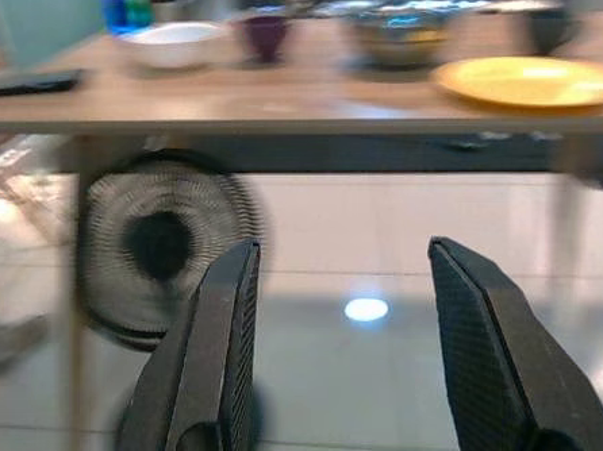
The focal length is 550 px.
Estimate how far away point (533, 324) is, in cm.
7.8
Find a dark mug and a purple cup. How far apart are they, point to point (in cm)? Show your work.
Dark mug: pixel (553, 26), depth: about 82.5 cm
Purple cup: pixel (265, 30), depth: about 87.6 cm
Gap across the image: about 43.8 cm
Depth gap = 87.6 - 82.5 = 5.1 cm
Straight-line distance = sqrt(gap across the image^2 + depth gap^2) = sqrt(43.8^2 + 5.1^2) = 44.1 cm
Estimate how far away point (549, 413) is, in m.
0.065
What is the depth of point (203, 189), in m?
0.847
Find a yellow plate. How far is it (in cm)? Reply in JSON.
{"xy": [523, 73], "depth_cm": 71.6}
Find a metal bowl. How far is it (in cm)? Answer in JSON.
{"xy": [398, 35], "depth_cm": 80.9}
